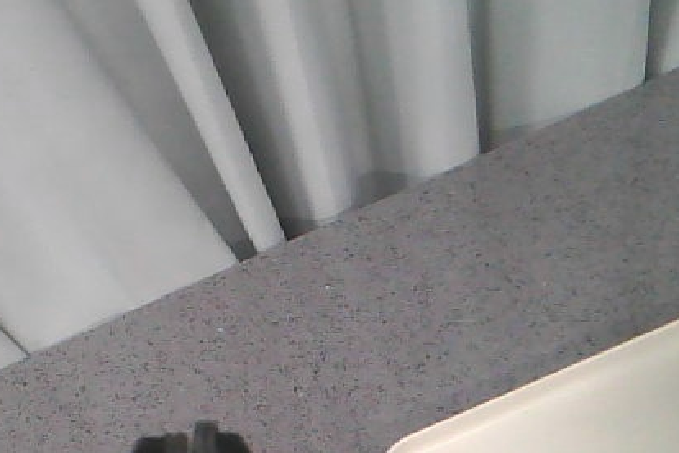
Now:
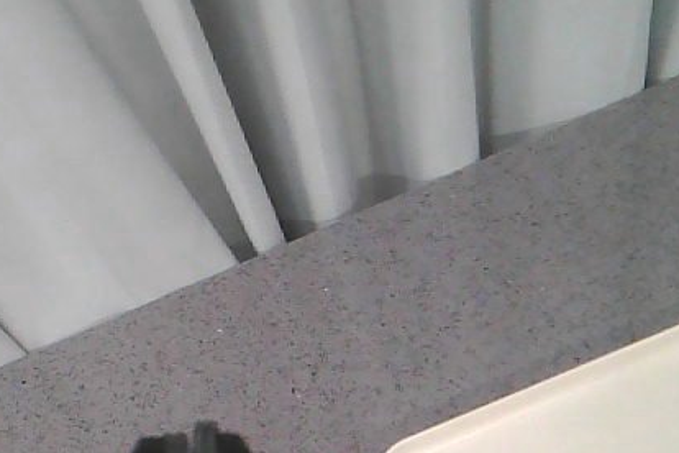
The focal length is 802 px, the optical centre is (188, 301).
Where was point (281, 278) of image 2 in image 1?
[282, 276]
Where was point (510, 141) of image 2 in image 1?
[510, 136]
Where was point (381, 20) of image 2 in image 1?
[378, 17]
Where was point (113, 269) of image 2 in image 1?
[114, 270]
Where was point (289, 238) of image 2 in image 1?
[289, 237]
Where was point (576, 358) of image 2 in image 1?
[579, 353]
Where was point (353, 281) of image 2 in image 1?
[354, 279]
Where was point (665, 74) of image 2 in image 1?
[664, 68]
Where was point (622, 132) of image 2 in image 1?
[622, 125]
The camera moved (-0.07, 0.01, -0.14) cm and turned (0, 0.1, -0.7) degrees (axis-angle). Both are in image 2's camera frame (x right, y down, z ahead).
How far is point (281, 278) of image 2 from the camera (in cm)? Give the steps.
Same point in image 1: (282, 276)
Lens distortion: small
With the camera's turn undone = (282, 276) rotated by (0, -0.1, 0.7) degrees = (281, 277)
Parallax in y = 277 - 278 = -1 px, too small to triangulate
Depth ≈ 64.0 cm
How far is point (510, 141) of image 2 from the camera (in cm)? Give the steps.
Same point in image 1: (510, 136)
Lens distortion: small
With the camera's turn undone = (510, 136) rotated by (0, -0.1, 0.7) degrees = (510, 140)
Parallax in y = 140 - 141 = -1 px, too small to triangulate
Depth ≈ 67.7 cm
